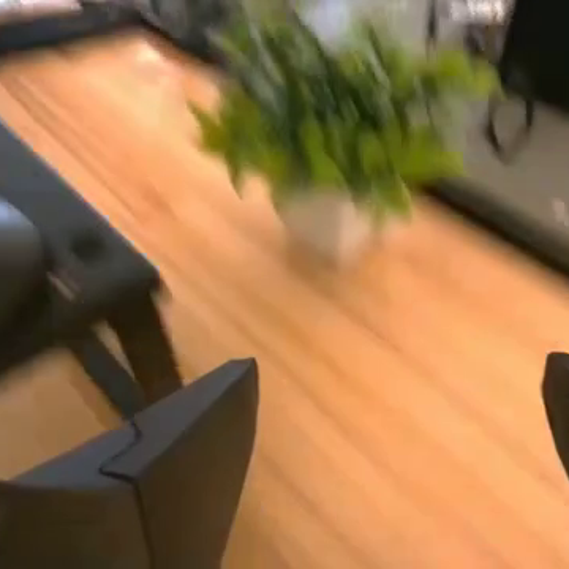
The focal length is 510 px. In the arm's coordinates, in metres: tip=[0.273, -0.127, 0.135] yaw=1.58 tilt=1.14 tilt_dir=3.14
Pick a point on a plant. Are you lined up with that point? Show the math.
Plant: pixel (331, 128)
Spot straight below the gripper: below the picture
Gap right in the picture: about -0.025 m
Gap up in the picture: about 0.182 m
Picture right, in the arm's axes = (cos(yaw), sin(yaw)) = (cos(1.58), sin(1.58)) = (-0.009, 1.000)
Picture up, in the arm's axes = (-sin(yaw), cos(yaw)) = (-1.000, -0.009)
Move = gap right * picture right + gap up * picture up = -0.025 * (-0.009, 1.000) + 0.182 * (-1.000, -0.009) = (-0.182, -0.027) m
New position = tip + move = (0.273, -0.127) + (-0.182, -0.027) = (0.091, -0.154) m
Distance to move = sqrt((-0.182)^2 + (-0.027)^2) = 0.184 m
Lined up (within 0.02 m)? 0.184 >= 0.02, so no
